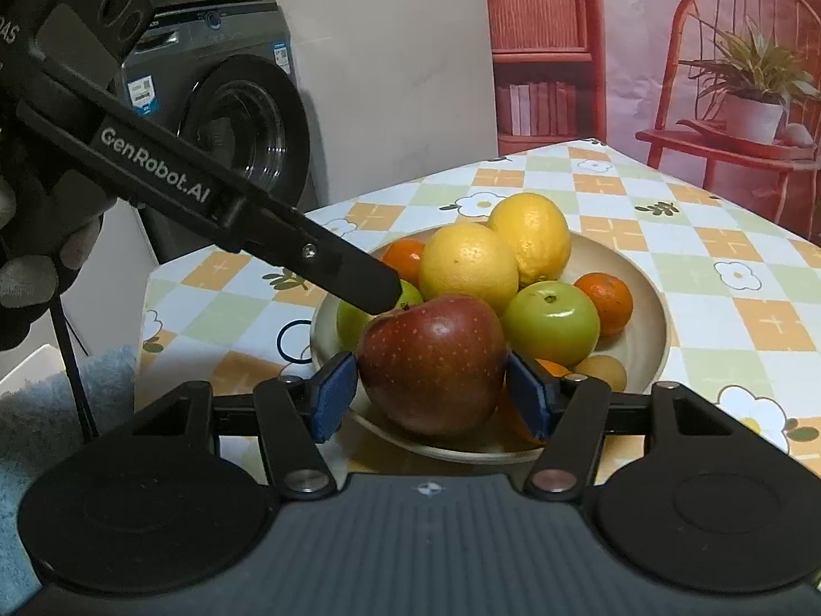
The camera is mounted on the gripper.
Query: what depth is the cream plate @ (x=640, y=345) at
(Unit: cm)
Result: 19.9 centimeters.
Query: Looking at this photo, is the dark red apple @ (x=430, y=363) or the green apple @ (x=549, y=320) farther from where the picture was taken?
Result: It's the green apple.
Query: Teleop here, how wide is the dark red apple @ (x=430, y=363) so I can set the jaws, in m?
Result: roughly 0.048 meters
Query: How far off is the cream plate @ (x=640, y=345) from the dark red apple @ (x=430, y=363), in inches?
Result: Looks like 5.4 inches.
